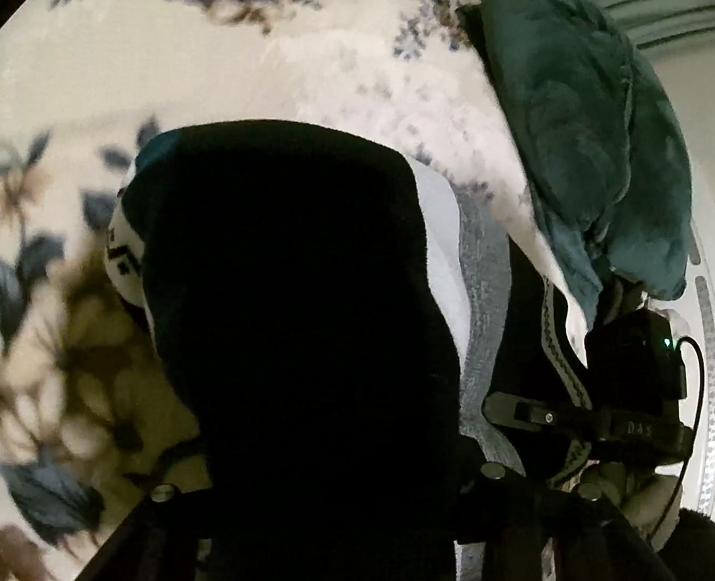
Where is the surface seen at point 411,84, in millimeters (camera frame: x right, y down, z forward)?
(49, -202, 275)

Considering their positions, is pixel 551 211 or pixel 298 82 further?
pixel 551 211

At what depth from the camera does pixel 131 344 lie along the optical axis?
0.342 feet

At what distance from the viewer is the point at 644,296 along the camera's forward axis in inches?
21.34

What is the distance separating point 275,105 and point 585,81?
533 millimetres

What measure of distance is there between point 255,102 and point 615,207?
0.623 meters

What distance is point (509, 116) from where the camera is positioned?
41.4cm

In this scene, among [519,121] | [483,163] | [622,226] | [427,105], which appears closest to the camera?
[427,105]

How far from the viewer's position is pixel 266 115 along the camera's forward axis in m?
0.165

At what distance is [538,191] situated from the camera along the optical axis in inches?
16.80

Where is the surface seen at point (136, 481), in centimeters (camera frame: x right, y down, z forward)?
(-8.6, 6.9, 8.9)

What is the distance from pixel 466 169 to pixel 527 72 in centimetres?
27.6

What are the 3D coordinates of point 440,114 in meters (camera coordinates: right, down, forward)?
(0.080, -0.180, 0.295)

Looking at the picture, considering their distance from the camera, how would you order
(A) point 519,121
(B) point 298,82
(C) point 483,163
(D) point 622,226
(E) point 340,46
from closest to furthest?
(B) point 298,82, (E) point 340,46, (C) point 483,163, (A) point 519,121, (D) point 622,226

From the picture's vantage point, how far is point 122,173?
110mm

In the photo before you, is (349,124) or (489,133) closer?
(349,124)

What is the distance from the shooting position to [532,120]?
39.0cm

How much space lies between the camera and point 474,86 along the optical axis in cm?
38.5

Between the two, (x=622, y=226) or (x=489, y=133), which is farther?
(x=622, y=226)

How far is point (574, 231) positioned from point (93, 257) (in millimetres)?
572

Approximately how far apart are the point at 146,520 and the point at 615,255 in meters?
0.738

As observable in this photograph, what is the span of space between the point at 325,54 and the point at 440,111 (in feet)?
0.461

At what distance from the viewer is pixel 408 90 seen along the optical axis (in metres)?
0.269
